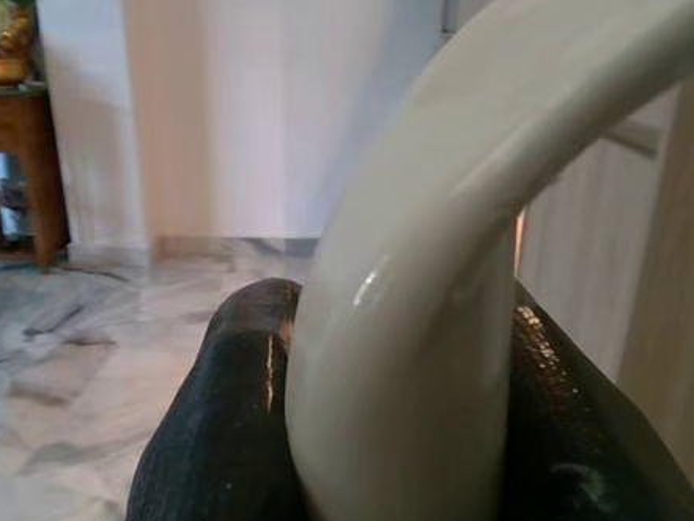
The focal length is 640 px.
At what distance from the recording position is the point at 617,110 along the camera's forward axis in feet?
0.246

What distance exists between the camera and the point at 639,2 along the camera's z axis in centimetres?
7.1

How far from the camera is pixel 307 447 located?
2.35 inches

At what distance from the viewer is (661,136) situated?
1.631ft

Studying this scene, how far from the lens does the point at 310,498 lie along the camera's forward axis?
0.060 m

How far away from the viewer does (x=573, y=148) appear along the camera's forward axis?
0.079 m

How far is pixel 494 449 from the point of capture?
2.40 inches

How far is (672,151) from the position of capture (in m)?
0.483

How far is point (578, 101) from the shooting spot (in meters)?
0.074
